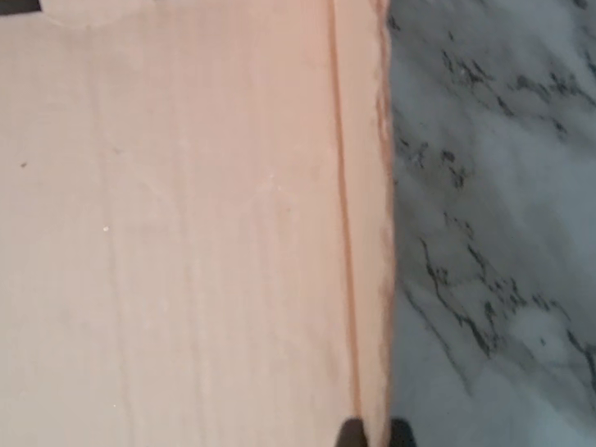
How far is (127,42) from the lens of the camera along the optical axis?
11.7cm

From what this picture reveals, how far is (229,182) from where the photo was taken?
116mm

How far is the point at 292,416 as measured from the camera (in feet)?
0.395

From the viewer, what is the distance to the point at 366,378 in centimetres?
10.9

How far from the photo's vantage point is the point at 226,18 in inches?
4.27

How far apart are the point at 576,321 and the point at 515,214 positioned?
0.083 feet

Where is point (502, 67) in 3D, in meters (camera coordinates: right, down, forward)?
(0.045, -0.032, 0.114)

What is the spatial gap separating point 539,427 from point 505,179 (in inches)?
2.02

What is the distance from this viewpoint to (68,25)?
0.394 feet

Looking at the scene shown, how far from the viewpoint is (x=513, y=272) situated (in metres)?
0.119

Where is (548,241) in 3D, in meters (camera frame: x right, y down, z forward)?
(0.055, 0.004, 0.116)

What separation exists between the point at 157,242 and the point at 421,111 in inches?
2.47

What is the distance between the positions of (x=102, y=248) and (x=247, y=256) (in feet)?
0.110

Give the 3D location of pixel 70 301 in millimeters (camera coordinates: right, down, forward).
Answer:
(-48, 15, 134)

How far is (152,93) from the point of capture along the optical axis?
118 mm

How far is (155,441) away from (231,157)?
60mm

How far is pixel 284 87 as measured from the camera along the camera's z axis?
0.109 meters

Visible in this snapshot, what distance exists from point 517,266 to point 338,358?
4.3cm
